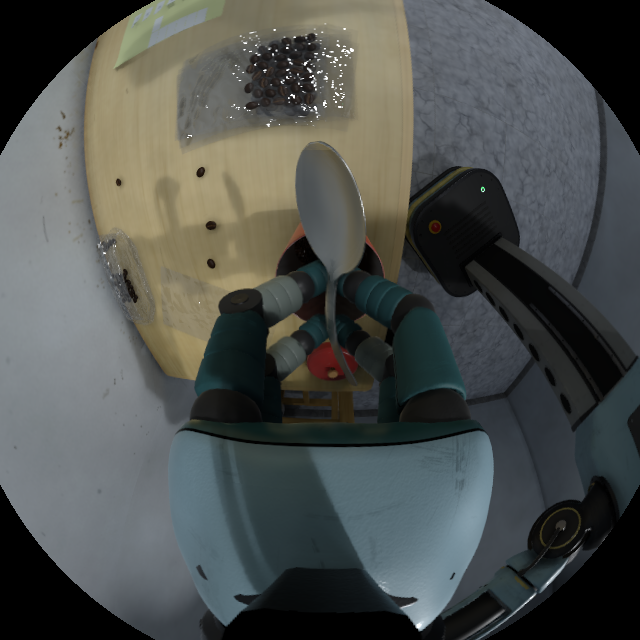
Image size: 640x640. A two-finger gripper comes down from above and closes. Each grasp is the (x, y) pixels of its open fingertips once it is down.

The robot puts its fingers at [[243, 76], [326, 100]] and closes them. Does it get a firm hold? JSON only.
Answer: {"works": true}

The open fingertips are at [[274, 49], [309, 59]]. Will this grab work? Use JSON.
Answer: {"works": false, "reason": "too_narrow"}

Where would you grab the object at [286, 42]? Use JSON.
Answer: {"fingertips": [[240, 84], [328, 76]]}

